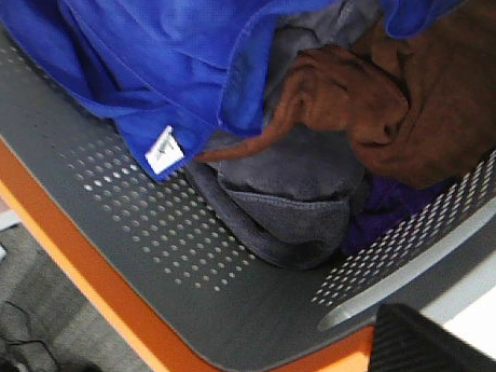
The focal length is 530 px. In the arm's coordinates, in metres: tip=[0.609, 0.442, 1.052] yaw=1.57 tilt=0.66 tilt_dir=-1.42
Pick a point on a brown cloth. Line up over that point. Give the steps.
Brown cloth: pixel (390, 99)
Going straight down, the gripper lands at: (450, 102)
Error right in the image ≈ -0.033 m
Error up in the image ≈ -0.004 m
Image right, in the arm's axes = (cos(yaw), sin(yaw)) = (cos(1.57), sin(1.57)) = (0.001, 1.000)
Image up, in the arm's axes = (-sin(yaw), cos(yaw)) = (-1.000, 0.001)
Move = error right × image right + error up × image up = -0.033 × (0.001, 1.000) + (-0.004) × (-1.000, 0.001) = (0.004, -0.033) m
Target = tip + move = (0.609, 0.442) + (0.004, -0.033) = (0.613, 0.409) m
Length of the move = √(0.004² + (-0.033)²) = 0.033 m
Lined up already (within 0.02 m)? 0.033 ≥ 0.02, so no
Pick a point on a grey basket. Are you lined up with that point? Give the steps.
Grey basket: pixel (154, 240)
Going straight down, the gripper lands at: (450, 102)
Error right in the image ≈ -0.143 m
Error up in the image ≈ -0.102 m
Image right, in the arm's axes = (cos(yaw), sin(yaw)) = (cos(1.57), sin(1.57)) = (0.001, 1.000)
Image up, in the arm's axes = (-sin(yaw), cos(yaw)) = (-1.000, 0.001)
Move = error right × image right + error up × image up = -0.143 × (0.001, 1.000) + (-0.102) × (-1.000, 0.001) = (0.102, -0.143) m
Target = tip + move = (0.609, 0.442) + (0.102, -0.143) = (0.711, 0.299) m
Length of the move = √(0.102² + (-0.143)²) = 0.176 m
Lined up (within 0.02 m)? 0.176 ≥ 0.02, so no
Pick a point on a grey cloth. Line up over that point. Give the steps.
Grey cloth: pixel (294, 196)
Going straight down, the gripper lands at: (450, 102)
Error right in the image ≈ -0.074 m
Error up in the image ≈ -0.072 m
Image right, in the arm's axes = (cos(yaw), sin(yaw)) = (cos(1.57), sin(1.57)) = (0.001, 1.000)
Image up, in the arm's axes = (-sin(yaw), cos(yaw)) = (-1.000, 0.001)
Move = error right × image right + error up × image up = -0.074 × (0.001, 1.000) + (-0.072) × (-1.000, 0.001) = (0.072, -0.074) m
Target = tip + move = (0.609, 0.442) + (0.072, -0.074) = (0.681, 0.368) m
Length of the move = √(0.072² + (-0.074)²) = 0.103 m
Lined up already (within 0.02 m)? 0.103 ≥ 0.02, so no
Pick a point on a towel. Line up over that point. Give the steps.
Towel: pixel (154, 45)
Going straight down, the gripper lands at: (450, 102)
Error right in the image ≈ -0.188 m
Error up in the image ≈ 0.017 m
Image right, in the arm's axes = (cos(yaw), sin(yaw)) = (cos(1.57), sin(1.57)) = (0.001, 1.000)
Image up, in the arm's axes = (-sin(yaw), cos(yaw)) = (-1.000, 0.001)
Move = error right × image right + error up × image up = -0.188 × (0.001, 1.000) + 0.017 × (-1.000, 0.001) = (-0.017, -0.188) m
Target = tip + move = (0.609, 0.442) + (-0.017, -0.188) = (0.592, 0.254) m
Length of the move = √((-0.017)² + (-0.188)²) = 0.189 m
Lined up already (within 0.02 m)? 0.189 ≥ 0.02, so no
